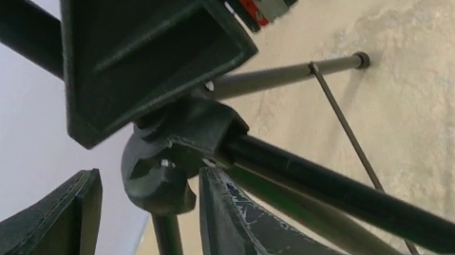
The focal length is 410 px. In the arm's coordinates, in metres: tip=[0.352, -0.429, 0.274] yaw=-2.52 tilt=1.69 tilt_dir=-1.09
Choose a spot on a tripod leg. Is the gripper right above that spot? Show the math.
Tripod leg: pixel (274, 75)
Going straight down, the gripper lands at: (172, 191)
Error right in the picture ≈ 0.019 m
Error up in the picture ≈ 0.135 m
Picture right, in the arm's axes = (cos(yaw), sin(yaw)) = (cos(-2.52), sin(-2.52)) = (-0.813, -0.582)
Picture up, in the arm's axes = (-sin(yaw), cos(yaw)) = (0.582, -0.813)
Move = error right * picture right + error up * picture up = 0.019 * (-0.813, -0.582) + 0.135 * (0.582, -0.813) = (0.063, -0.121) m
Target = tip + move = (0.352, -0.429) + (0.063, -0.121) = (0.415, -0.550) m
Distance to move = sqrt(0.063^2 + (-0.121)^2) = 0.136 m
Lined up (within 0.02 m)? 0.136 >= 0.02, so no
